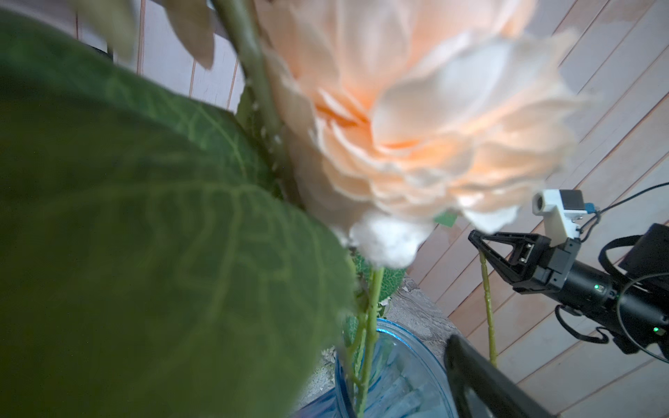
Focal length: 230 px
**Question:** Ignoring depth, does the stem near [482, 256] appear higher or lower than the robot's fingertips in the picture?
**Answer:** higher

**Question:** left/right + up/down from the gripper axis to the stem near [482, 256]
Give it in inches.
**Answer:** 9.2 inches right, 4.8 inches down

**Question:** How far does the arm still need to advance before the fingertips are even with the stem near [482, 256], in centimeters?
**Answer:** about 22.4 centimeters

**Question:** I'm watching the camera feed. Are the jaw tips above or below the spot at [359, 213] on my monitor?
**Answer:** below

